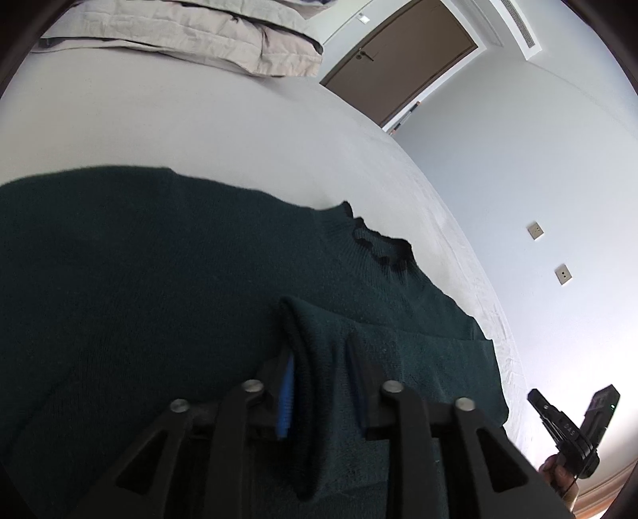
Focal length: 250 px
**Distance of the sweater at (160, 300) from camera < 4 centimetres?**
no

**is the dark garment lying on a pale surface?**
yes, it is

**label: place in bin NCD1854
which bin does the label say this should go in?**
bin NCD1854

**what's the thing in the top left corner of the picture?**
it's a folded pile of light beige fabric.

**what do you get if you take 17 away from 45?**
taking 17 away from 45 leaves 28.

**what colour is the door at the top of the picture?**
brown

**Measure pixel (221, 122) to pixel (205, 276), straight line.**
Just about 19.3 centimetres.

